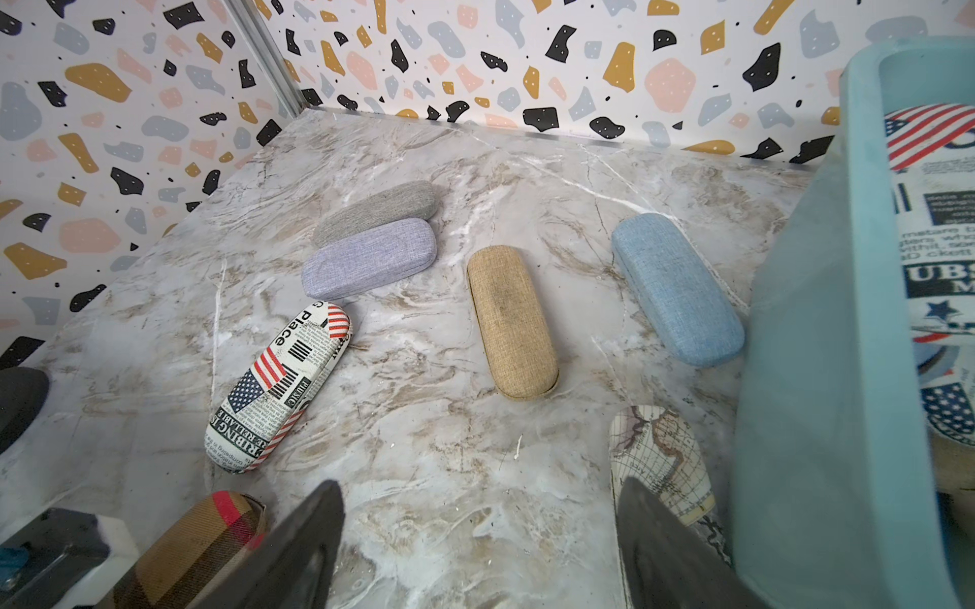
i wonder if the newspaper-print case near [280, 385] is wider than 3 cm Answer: yes
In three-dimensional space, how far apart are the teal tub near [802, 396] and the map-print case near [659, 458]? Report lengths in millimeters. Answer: 90
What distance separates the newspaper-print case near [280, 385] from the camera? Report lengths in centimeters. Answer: 31.8
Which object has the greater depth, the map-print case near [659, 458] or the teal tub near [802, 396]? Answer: map-print case
